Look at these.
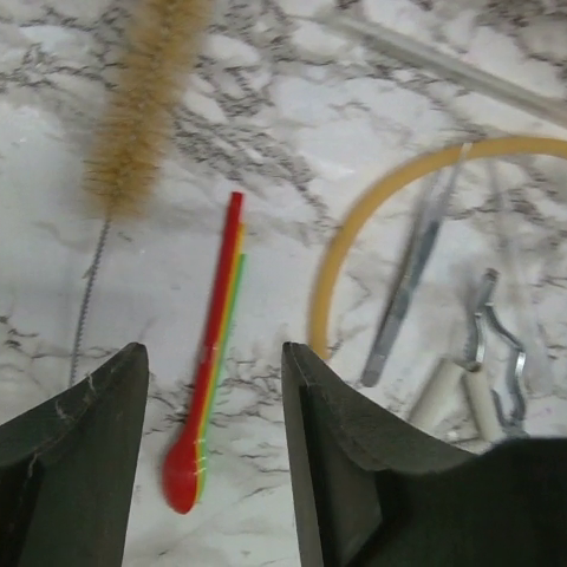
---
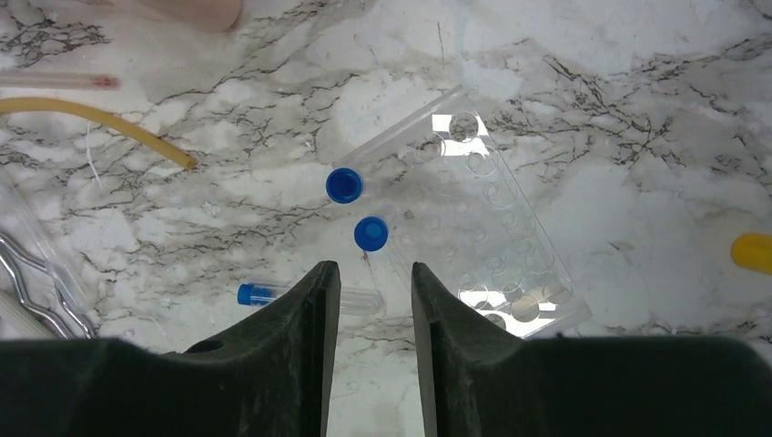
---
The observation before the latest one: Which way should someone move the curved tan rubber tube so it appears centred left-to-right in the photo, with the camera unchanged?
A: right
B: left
B: left
